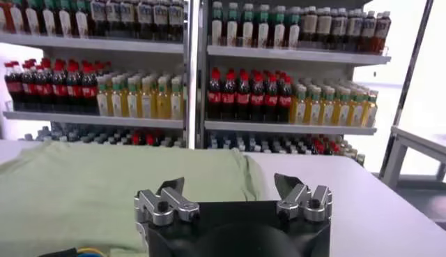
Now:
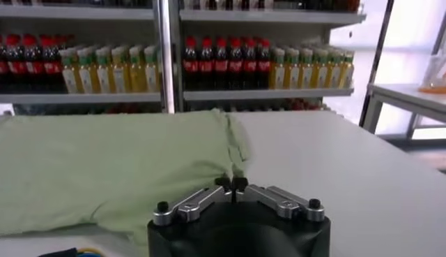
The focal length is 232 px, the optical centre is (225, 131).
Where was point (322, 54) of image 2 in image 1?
[344, 93]
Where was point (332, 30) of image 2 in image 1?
[355, 69]
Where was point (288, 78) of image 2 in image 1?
[308, 114]
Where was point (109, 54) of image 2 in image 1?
[139, 82]
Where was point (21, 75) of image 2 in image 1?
[62, 97]
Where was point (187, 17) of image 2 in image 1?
[214, 52]
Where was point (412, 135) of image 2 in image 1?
[443, 178]
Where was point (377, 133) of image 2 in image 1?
[402, 174]
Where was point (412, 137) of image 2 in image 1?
[443, 181]
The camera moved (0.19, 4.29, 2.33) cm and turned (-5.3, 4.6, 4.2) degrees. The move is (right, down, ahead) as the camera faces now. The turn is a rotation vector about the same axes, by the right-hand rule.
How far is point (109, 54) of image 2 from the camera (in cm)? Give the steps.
In image 1: (139, 82)
Lens distortion: small
With the camera's turn undone = (139, 82) rotated by (5.3, -4.6, -4.2) degrees = (110, 65)
Shift in y = 65 − 54 = 11 px
Pixels from centre = 65 − 131 = -66 px
Depth = (focal length × move down − pixels from centre × move ahead) / shift = (232 × 4.29 − (-66) × 2.33) / 11 = (995.28 − (-153.78)) / 11 = 1149.06 / 11 = 104.5 cm
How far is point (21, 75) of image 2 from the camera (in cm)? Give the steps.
In image 1: (62, 97)
Lens distortion: small
With the camera's turn undone = (62, 97) rotated by (5.3, -4.6, -4.2) degrees = (26, 86)
Shift in y = 86 − 75 = 11 px
Pixels from centre = 86 − 131 = -45 px
Depth = (focal length × move down − pixels from centre × move ahead) / shift = (232 × 4.29 − (-45) × 2.33) / 11 = (995.28 − (-104.85)) / 11 = 1100.13 / 11 = 100.0 cm
